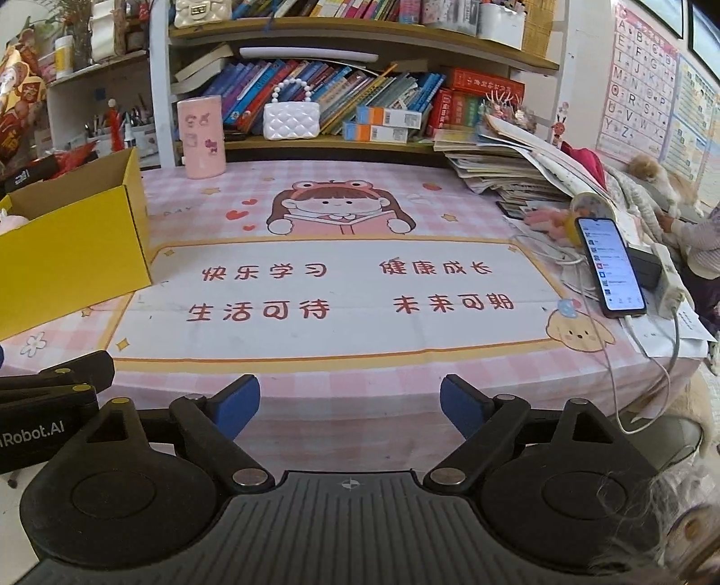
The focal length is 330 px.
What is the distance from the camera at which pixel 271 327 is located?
29.0 cm

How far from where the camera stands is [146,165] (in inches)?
27.78

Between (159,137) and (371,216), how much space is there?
543 millimetres

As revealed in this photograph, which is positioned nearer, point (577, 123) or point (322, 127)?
point (322, 127)

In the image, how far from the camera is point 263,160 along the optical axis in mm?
677

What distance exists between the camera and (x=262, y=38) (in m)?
0.573

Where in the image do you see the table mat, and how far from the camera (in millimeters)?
(360,288), 342 millimeters

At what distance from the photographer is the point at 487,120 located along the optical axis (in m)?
0.599

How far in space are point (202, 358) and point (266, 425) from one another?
0.076 metres

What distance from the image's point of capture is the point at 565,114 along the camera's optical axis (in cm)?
61.8

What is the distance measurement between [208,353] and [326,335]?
102mm

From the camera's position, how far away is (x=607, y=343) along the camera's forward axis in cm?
29.4

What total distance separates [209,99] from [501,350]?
616 mm

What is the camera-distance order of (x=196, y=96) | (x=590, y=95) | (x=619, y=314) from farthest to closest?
(x=590, y=95) → (x=196, y=96) → (x=619, y=314)

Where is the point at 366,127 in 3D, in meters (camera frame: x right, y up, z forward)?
(0.040, 0.385, 0.683)

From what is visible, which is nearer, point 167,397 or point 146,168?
point 167,397

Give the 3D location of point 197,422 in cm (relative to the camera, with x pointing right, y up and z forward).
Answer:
(-3.8, -3.1, 7.5)

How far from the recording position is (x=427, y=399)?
24.9 cm
